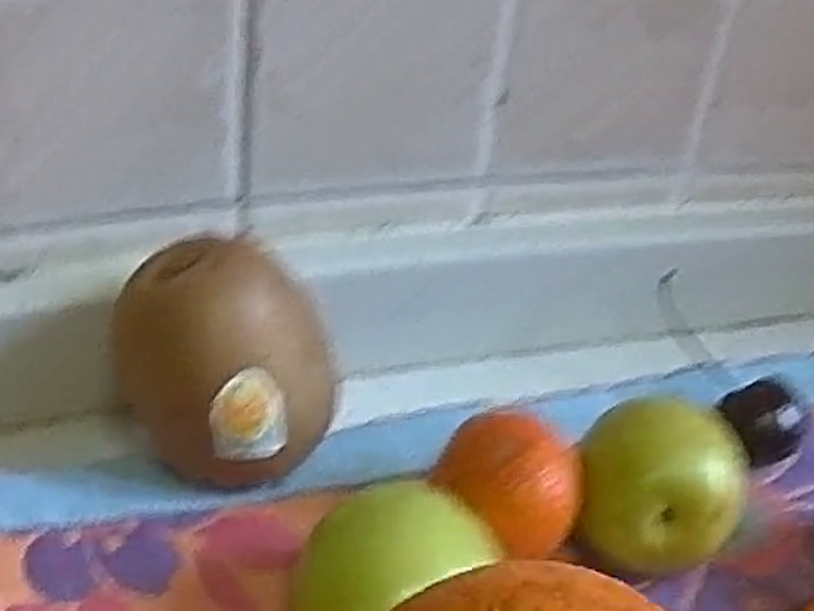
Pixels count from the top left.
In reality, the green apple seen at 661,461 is 4 cm wide.
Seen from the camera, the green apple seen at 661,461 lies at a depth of 28 cm.
